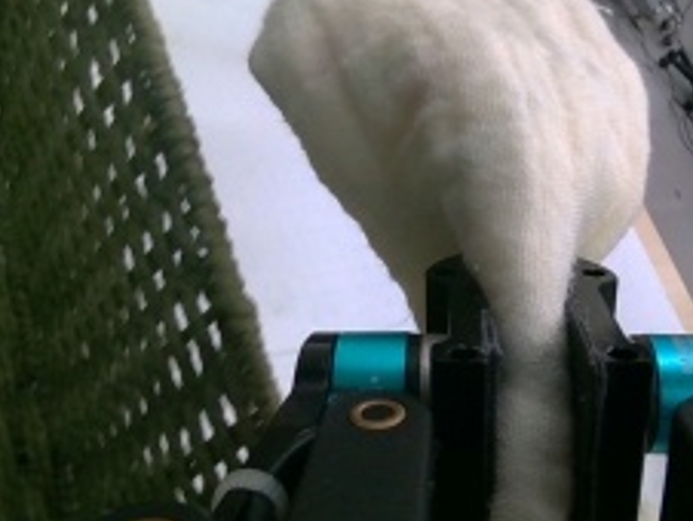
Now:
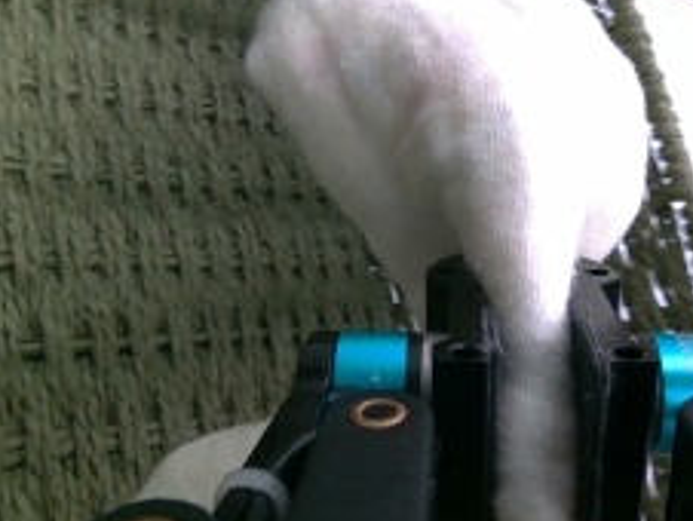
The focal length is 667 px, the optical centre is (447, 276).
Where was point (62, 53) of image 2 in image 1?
out of view
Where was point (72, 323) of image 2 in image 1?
out of view
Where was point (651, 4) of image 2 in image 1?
hidden
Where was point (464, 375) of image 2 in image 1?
on the gripper
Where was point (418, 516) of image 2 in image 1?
on the gripper
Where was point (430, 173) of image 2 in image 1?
moved
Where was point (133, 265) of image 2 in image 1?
out of view
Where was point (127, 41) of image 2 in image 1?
out of view
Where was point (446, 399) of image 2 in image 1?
on the gripper
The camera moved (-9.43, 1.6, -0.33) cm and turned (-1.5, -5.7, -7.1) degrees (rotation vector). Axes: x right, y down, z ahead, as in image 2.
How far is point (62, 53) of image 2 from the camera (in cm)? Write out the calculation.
Same point in image 1: out of view, so can't triangulate
Depth ≈ 18.7 cm
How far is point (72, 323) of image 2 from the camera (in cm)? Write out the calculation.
Same point in image 1: out of view, so can't triangulate
Depth ≈ 16.4 cm
